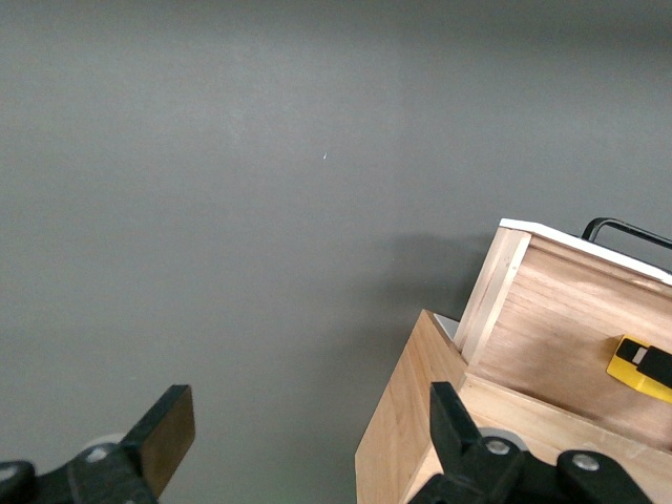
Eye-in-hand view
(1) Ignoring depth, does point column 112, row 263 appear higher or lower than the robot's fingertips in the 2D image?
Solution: higher
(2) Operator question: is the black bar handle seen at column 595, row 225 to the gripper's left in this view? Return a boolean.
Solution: false
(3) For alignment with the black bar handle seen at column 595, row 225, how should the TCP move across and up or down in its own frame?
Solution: 269 millimetres right and 72 millimetres up
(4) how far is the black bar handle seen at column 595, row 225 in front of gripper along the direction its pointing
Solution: 251 millimetres
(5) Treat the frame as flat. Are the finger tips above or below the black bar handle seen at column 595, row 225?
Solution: below
